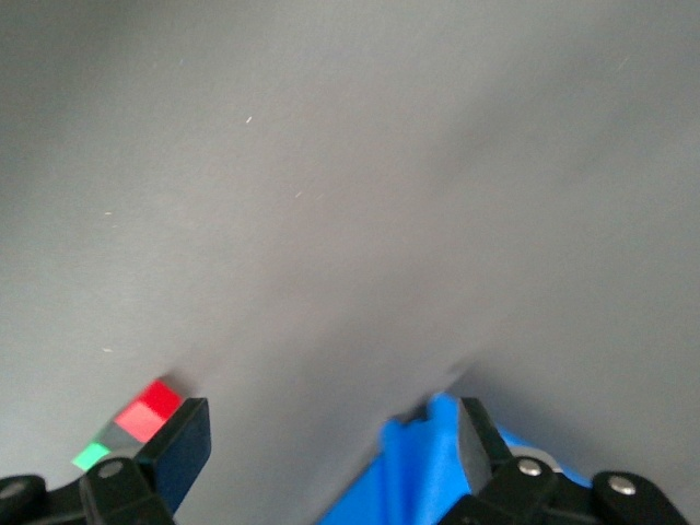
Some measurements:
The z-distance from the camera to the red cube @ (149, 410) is 38 cm.
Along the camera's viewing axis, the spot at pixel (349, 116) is 33 cm out.
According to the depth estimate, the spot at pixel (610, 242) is 37 cm from the camera.
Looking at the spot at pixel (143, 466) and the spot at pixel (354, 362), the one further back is the spot at pixel (354, 362).
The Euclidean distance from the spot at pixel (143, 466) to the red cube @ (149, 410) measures 31 cm.
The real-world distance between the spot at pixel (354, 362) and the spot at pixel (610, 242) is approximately 26 cm.
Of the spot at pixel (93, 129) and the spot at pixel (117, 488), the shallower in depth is the spot at pixel (117, 488).
